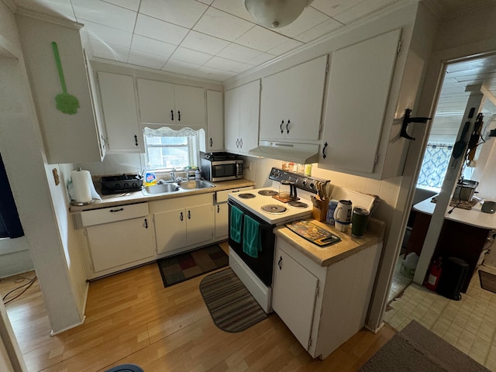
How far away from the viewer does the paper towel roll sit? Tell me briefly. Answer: It's 6.5 ft away.
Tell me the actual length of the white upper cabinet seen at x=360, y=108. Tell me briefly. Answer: About 2.8 ft.
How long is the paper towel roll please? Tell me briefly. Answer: Approximately 0.9 ft.
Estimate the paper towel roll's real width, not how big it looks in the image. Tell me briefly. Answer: It's about 0.5 ft across.
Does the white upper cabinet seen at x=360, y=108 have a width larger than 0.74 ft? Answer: yes
